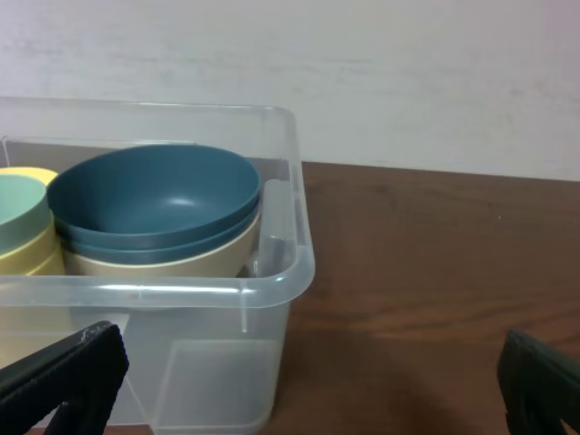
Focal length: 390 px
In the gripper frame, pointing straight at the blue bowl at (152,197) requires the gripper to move down.
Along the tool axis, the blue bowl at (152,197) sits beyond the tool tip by 278 millimeters.
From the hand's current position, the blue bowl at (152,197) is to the left.
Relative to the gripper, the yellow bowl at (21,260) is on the left.
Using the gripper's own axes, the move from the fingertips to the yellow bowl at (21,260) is 162 millimeters to the left, 43 millimeters down and 117 millimeters forward.
